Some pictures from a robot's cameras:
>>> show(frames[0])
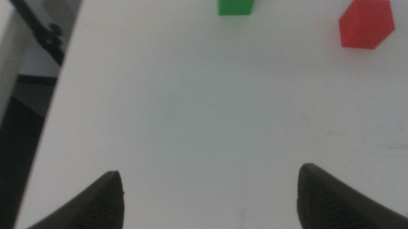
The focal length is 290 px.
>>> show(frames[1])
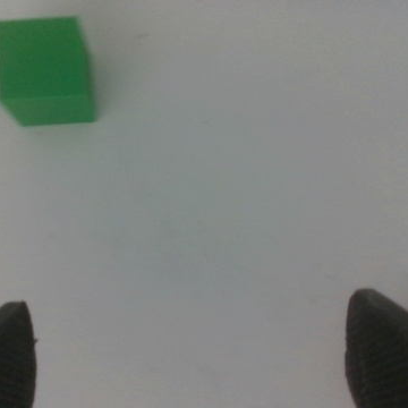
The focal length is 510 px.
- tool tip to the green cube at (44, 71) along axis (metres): 0.217
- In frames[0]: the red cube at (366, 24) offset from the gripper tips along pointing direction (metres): 0.302
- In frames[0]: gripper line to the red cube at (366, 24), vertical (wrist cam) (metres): up: 0.040
